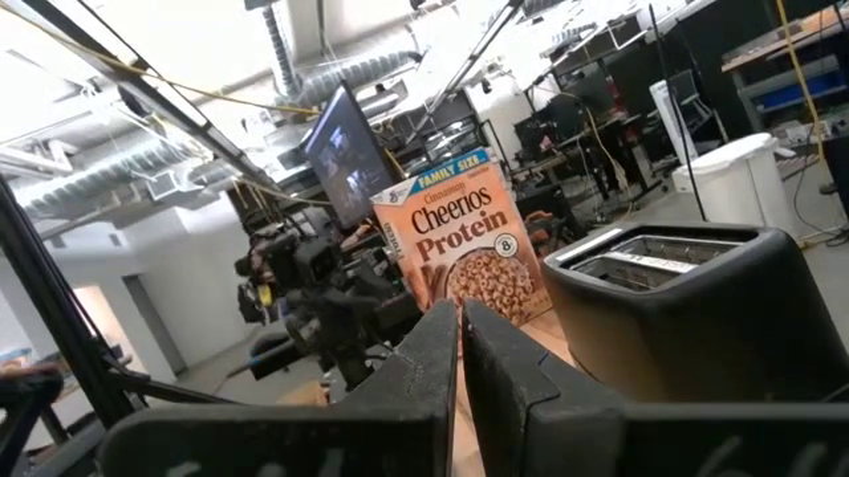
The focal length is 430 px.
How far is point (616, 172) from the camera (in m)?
4.775
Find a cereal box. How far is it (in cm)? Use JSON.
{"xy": [449, 219], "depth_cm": 73.9}
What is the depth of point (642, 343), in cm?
28.0
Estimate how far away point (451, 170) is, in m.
0.743
